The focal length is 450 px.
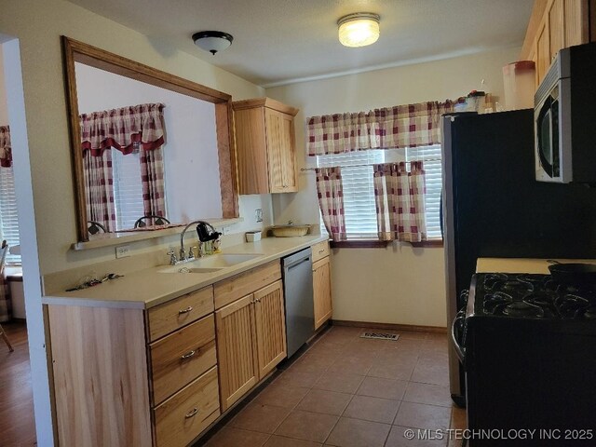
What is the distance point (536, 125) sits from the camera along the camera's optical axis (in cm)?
165

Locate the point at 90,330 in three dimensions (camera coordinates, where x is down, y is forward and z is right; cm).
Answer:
(48, 203, -94)

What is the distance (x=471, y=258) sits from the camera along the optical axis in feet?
8.17

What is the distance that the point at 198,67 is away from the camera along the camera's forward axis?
3352 millimetres

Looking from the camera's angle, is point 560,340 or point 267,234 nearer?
point 560,340

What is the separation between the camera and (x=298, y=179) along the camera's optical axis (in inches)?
169

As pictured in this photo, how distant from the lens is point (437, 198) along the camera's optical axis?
381 centimetres

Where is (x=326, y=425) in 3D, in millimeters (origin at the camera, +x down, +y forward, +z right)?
(1136, 2520, 160)

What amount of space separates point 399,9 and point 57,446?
2971 mm

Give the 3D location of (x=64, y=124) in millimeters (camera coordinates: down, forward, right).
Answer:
(-502, 2264, -1181)

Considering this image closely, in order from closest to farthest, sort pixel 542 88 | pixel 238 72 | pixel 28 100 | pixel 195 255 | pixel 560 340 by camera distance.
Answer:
pixel 560 340 → pixel 542 88 → pixel 28 100 → pixel 195 255 → pixel 238 72

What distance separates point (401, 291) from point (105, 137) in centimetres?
320

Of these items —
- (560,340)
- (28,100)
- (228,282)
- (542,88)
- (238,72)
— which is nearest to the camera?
(560,340)

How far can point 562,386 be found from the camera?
1.21m

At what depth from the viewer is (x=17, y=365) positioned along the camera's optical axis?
3512mm

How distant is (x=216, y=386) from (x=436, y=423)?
1.22 meters

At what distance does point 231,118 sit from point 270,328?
175cm

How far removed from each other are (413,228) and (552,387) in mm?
2664

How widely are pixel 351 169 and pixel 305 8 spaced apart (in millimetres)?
1761

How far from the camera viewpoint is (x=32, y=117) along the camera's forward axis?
210cm

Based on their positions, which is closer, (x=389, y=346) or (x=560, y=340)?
(x=560, y=340)

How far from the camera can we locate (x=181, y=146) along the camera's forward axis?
13.2 ft

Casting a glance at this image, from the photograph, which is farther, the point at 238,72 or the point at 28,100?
the point at 238,72
